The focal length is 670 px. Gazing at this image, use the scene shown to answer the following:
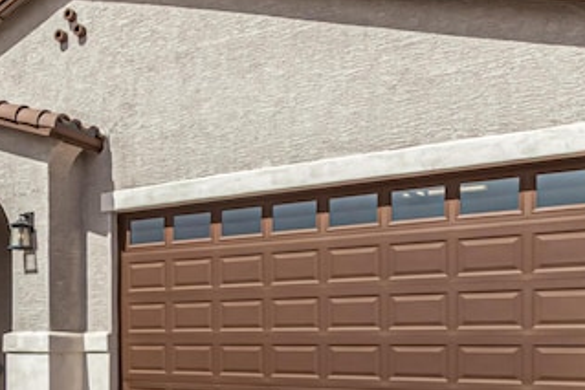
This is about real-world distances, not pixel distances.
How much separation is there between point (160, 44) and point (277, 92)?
6.40 ft

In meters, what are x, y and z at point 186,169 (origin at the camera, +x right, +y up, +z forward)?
(-1.35, 0.32, 8.55)

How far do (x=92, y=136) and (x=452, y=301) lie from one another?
512 centimetres

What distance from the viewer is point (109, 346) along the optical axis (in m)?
8.62

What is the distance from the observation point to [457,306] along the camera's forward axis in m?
6.99

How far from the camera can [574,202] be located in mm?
6691

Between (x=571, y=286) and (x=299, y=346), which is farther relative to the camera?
(x=299, y=346)

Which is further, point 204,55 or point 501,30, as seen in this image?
point 204,55

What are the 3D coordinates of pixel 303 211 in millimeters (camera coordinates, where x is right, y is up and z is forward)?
(122, -203, 7937)

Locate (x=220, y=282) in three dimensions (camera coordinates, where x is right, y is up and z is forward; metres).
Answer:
(-0.89, -1.10, 8.28)

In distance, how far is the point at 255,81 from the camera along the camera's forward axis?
27.3 feet

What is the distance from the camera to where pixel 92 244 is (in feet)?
29.4

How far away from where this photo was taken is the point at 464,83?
721cm

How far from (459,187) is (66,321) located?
206 inches

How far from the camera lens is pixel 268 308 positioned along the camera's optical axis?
26.2 feet

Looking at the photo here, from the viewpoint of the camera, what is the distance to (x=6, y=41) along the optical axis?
10442 mm

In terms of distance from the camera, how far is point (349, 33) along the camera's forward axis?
25.9 ft

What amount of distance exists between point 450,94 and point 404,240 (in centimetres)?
159

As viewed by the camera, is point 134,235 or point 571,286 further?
point 134,235

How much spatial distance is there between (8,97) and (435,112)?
6610mm

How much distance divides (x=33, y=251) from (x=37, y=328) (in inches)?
39.3
